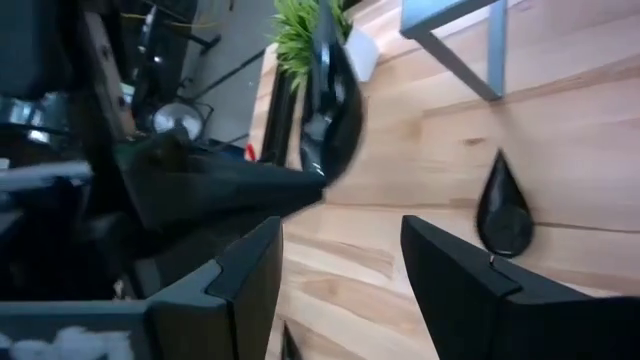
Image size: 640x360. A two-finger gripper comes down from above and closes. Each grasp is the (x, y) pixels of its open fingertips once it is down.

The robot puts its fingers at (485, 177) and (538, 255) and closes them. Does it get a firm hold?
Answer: No

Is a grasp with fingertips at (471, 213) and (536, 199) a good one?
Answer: Yes

